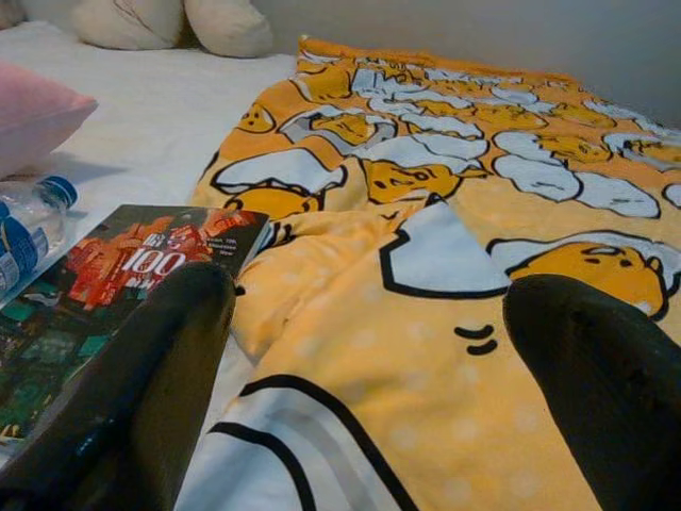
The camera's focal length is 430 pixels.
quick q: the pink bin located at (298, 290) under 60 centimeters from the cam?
I'd need a view that shows the pink bin, and this one doesn't.

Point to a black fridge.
The camera can't see the black fridge from here.

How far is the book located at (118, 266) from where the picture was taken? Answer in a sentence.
The distance between the lens and the book located at (118, 266) is 30.6 centimeters.

